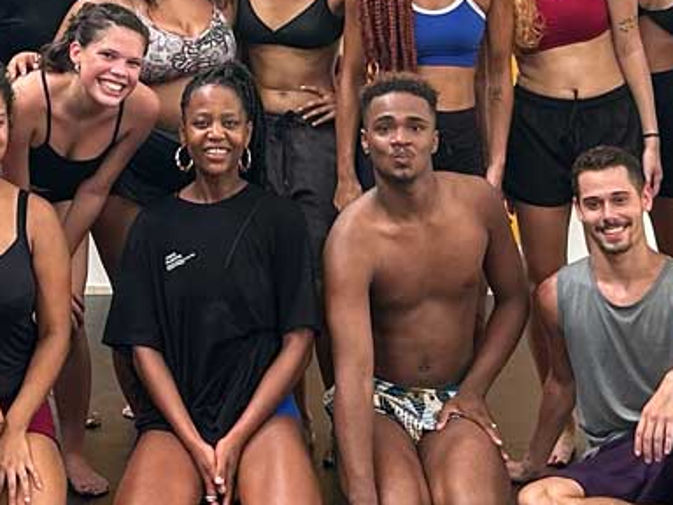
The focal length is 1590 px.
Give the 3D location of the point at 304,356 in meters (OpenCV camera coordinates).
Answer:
(-0.07, 0.23, 3.49)

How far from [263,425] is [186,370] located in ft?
0.69

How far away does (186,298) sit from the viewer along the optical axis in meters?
3.47

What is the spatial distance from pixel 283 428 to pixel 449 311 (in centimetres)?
49

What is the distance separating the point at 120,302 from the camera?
11.3 ft

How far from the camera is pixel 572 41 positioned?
407 centimetres

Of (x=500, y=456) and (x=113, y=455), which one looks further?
(x=113, y=455)

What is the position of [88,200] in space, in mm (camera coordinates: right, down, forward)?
(-580, -121, 3703)

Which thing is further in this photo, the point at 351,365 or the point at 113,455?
the point at 113,455

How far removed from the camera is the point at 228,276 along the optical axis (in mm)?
3464

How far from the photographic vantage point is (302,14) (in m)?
3.84

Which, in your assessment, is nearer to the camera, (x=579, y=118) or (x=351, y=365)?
(x=351, y=365)

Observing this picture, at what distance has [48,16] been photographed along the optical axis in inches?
159

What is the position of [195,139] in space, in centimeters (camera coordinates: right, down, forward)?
(-30, -24, 344)

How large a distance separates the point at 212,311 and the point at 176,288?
95 millimetres

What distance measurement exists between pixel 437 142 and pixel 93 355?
214cm

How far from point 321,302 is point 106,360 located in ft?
6.05

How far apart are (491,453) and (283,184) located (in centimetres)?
86

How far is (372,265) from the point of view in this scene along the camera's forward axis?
139 inches

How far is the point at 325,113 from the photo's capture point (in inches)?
154

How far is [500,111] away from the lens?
407 centimetres
